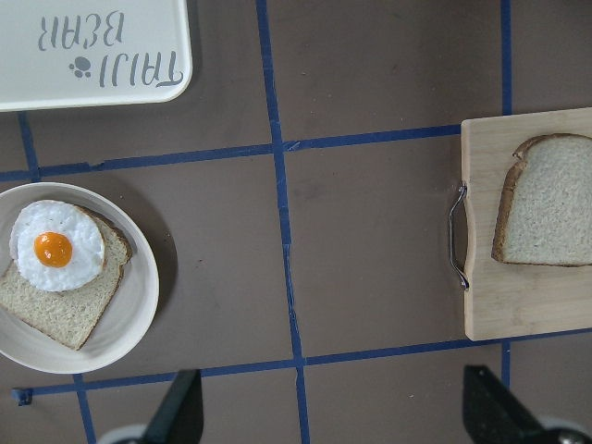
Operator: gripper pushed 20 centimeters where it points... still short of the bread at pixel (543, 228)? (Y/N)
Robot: Y.
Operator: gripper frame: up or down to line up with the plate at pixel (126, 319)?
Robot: Down.
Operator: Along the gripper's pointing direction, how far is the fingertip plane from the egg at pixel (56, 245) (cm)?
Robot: 25.6 centimeters.
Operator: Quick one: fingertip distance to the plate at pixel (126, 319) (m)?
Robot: 0.356 meters.
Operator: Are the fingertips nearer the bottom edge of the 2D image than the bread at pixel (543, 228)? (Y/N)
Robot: Y.
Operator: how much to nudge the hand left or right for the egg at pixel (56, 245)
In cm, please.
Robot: Left: 24.6 centimeters.
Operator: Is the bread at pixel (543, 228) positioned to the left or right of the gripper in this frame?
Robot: Right.
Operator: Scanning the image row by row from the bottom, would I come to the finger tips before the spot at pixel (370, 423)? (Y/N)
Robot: N.
